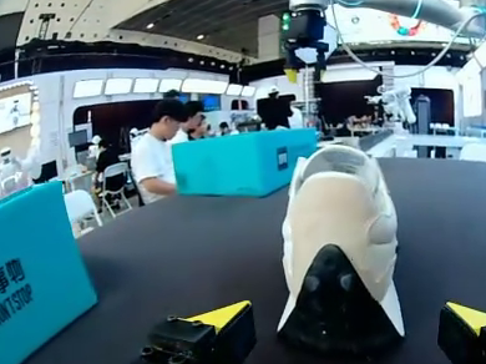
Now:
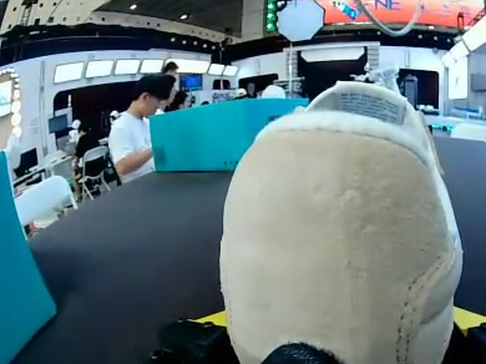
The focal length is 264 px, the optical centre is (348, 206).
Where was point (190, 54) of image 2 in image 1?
[207, 74]
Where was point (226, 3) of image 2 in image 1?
[241, 23]
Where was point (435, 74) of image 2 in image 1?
[450, 92]
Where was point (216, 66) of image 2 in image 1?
[234, 87]
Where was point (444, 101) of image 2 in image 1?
[459, 119]
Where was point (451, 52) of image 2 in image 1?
[464, 70]
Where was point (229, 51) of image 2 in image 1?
[247, 72]
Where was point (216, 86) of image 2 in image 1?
[234, 106]
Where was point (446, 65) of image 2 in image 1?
[460, 82]
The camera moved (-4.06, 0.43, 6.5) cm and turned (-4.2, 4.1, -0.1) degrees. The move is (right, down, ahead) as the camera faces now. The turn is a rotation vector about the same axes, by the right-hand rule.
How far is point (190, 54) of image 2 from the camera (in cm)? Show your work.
Same point in image 1: (207, 74)
Lens distortion: too large to triangulate
Depth by eye ~ 586.5 cm
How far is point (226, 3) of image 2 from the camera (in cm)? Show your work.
Same point in image 1: (241, 23)
Lens distortion: too large to triangulate
Depth by eye ~ 512.2 cm
